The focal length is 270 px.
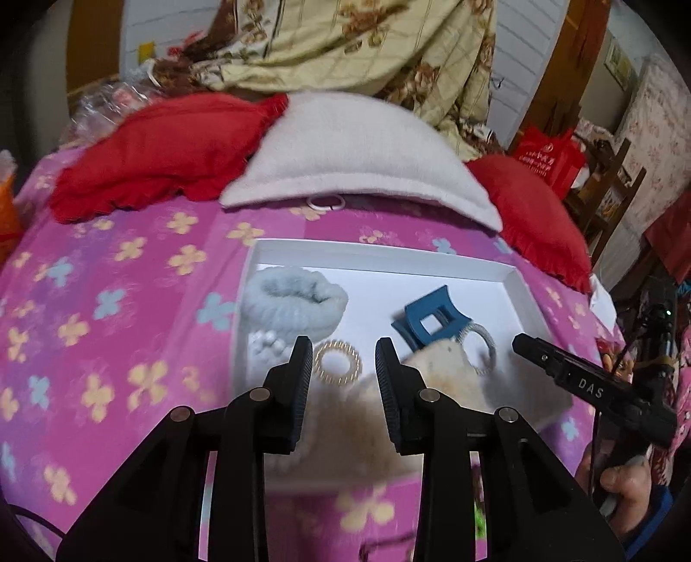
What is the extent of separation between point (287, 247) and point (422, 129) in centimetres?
31.7

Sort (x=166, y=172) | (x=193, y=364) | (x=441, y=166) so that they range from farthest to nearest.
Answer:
1. (x=441, y=166)
2. (x=166, y=172)
3. (x=193, y=364)

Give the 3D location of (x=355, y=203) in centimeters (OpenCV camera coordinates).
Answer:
(1.9, -11.4, 36.9)

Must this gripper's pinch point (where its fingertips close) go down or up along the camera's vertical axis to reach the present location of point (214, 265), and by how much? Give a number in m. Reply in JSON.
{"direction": "up", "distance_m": 0.053}

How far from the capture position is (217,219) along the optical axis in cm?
29.1

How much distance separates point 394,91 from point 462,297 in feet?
2.430

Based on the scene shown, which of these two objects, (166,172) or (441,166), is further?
(441,166)

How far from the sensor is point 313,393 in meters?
0.194

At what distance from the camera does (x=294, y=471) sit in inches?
6.03

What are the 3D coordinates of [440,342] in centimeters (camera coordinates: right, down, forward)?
(8.1, 4.9, 20.5)

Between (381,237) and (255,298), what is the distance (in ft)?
0.661

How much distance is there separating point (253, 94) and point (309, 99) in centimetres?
29.3

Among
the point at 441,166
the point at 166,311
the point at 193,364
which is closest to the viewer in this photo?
the point at 193,364

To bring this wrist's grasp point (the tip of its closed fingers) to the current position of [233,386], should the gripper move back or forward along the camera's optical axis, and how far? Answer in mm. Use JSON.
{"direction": "forward", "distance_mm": 26}

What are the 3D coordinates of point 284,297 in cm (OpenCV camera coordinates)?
(-4.2, 1.1, 19.4)

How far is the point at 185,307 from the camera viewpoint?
0.213m

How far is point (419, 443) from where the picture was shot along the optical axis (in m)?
0.065

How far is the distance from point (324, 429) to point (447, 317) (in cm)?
15.6

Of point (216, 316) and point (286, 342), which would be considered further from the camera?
point (216, 316)

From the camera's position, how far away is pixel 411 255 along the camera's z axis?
0.282m

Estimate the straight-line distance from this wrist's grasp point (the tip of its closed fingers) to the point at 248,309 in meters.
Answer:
0.087

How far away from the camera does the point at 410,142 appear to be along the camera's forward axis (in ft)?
1.112

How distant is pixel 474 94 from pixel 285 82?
65.8 centimetres

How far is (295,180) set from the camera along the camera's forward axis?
307mm

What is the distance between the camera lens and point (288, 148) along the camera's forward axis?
0.994 feet

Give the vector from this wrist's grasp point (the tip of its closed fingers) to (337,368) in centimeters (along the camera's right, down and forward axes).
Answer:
(-0.3, 3.6, 8.2)
